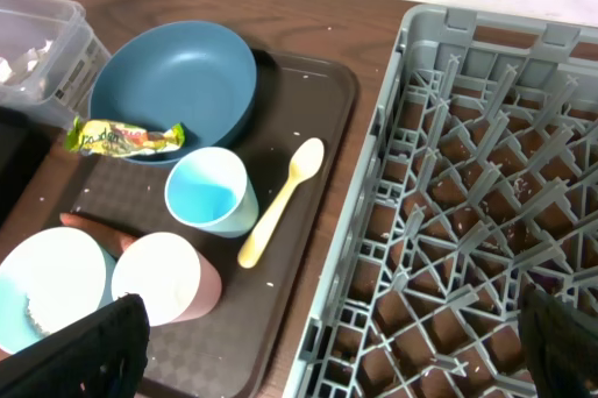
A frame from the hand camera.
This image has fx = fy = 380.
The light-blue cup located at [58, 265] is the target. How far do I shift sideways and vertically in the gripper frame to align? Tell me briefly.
Go 28.3 cm left and 16.8 cm down.
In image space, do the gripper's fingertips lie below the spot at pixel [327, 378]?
No.
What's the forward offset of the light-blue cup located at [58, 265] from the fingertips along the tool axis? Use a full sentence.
Only counting the approach direction, the light-blue cup located at [58, 265] is forward of the fingertip plane by 25.0 cm.
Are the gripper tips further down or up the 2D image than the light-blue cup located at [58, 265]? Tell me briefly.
In the 2D image, the gripper tips appear further down.
